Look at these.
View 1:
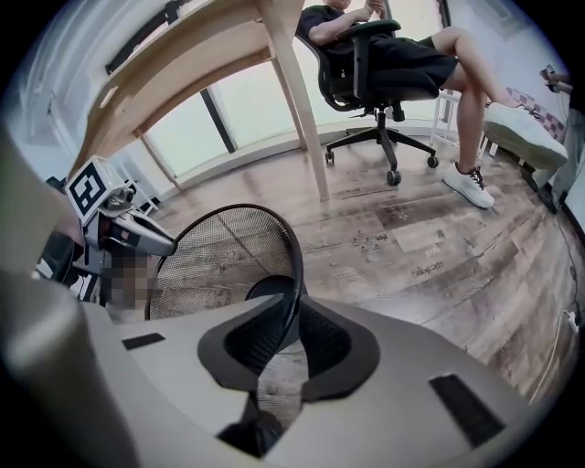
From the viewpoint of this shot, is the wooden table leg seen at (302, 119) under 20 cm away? No.
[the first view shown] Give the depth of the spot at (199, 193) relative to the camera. 96.5 cm.
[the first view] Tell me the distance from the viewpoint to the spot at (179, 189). 110.8 cm.
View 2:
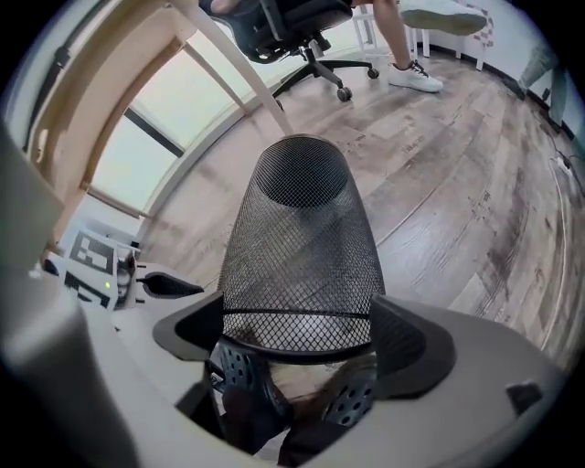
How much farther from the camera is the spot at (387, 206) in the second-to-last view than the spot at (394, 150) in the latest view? 15.5 cm.
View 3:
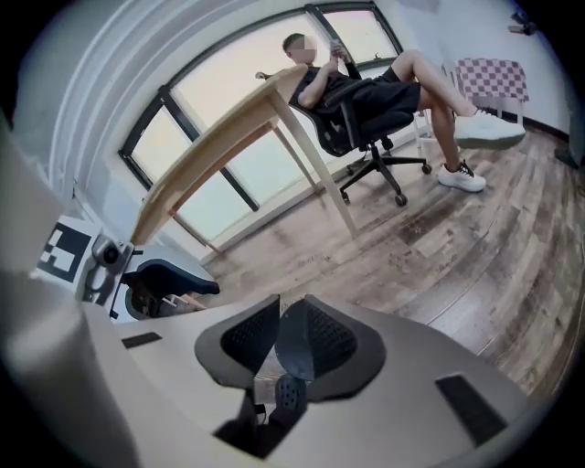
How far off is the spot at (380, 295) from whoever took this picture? 45.3 cm.
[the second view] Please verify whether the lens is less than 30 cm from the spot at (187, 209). No.
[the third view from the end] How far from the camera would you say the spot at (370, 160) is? 69.9 cm.
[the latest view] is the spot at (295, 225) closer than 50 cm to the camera No.
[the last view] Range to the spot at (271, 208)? 132.7 cm.
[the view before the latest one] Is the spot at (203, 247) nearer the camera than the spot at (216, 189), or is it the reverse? The spot at (203, 247).
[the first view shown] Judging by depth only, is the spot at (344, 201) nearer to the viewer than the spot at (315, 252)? No.
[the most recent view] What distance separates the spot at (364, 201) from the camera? 85.3 cm.
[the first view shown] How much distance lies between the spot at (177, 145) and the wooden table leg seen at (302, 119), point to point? 151.4 cm.
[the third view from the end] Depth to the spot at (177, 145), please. 104.8 cm.
